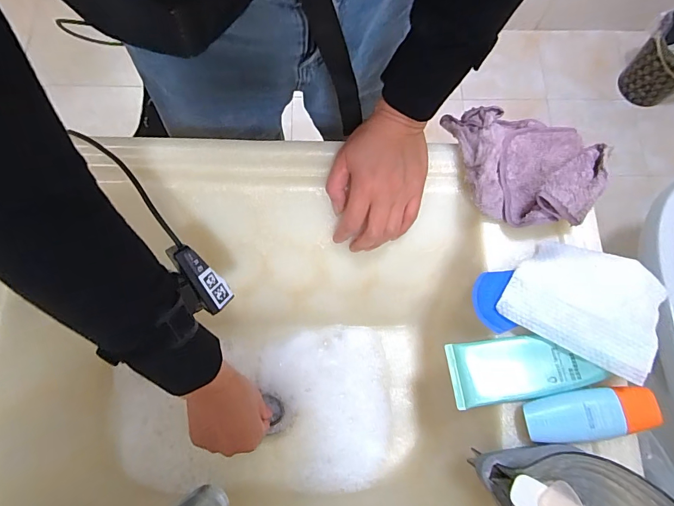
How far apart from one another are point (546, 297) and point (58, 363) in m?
0.503

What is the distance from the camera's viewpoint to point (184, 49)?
0.334 m

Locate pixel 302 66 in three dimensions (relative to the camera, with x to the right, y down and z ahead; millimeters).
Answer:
(-39, -210, 455)

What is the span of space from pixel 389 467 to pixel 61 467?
0.352 m

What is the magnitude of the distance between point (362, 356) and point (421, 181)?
9.21 inches

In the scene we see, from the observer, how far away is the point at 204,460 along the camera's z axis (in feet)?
1.516

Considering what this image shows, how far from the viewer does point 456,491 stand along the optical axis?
366 millimetres

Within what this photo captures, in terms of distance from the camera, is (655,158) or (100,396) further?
(655,158)

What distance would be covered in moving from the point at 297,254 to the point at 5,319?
11.61 inches

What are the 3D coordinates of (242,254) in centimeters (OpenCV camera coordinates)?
(-11.0, 0.3, 46.2)

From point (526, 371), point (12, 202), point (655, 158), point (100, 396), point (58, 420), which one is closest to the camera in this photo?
point (12, 202)

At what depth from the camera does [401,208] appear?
1.331ft

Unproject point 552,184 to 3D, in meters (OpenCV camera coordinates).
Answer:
(0.204, -0.064, 0.373)

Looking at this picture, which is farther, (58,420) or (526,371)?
(58,420)

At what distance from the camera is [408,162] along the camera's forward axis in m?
0.396

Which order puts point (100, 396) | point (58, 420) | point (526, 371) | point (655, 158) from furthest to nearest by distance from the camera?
point (655, 158)
point (100, 396)
point (58, 420)
point (526, 371)

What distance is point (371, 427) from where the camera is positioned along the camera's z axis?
1.551 feet

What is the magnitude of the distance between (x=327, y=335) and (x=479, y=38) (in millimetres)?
360

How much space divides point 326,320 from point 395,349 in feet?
0.321

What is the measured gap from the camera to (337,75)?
399 millimetres

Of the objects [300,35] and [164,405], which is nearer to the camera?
[300,35]

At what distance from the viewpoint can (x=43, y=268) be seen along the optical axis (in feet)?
0.843

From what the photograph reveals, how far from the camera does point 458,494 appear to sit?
361 mm
